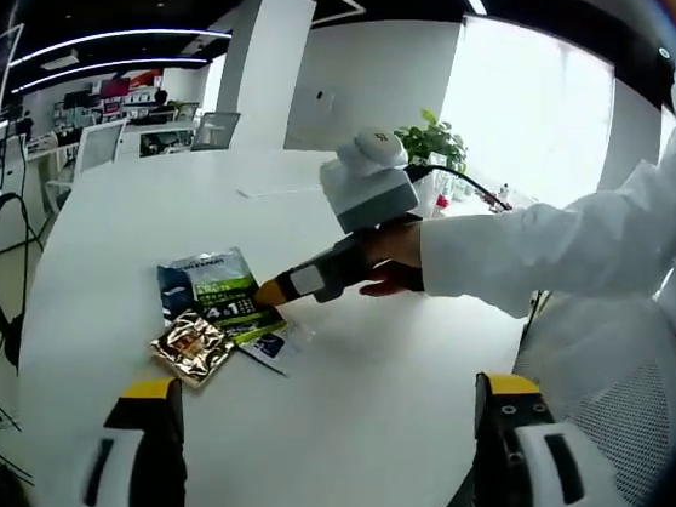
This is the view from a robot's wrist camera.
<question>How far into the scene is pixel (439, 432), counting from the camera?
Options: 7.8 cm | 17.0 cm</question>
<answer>17.0 cm</answer>
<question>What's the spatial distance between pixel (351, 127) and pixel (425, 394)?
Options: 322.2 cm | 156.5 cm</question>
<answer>322.2 cm</answer>
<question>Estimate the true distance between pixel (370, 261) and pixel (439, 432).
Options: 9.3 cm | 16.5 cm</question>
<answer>16.5 cm</answer>
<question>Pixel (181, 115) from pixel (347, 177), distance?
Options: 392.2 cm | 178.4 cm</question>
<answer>392.2 cm</answer>
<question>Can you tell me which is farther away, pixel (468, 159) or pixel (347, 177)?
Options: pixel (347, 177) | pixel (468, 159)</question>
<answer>pixel (468, 159)</answer>
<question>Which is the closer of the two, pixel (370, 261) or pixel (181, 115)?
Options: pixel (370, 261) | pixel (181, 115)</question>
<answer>pixel (370, 261)</answer>
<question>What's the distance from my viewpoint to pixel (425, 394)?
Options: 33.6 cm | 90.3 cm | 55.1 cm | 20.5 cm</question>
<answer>20.5 cm</answer>
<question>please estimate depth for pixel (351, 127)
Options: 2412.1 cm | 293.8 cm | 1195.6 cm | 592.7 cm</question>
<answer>293.8 cm</answer>
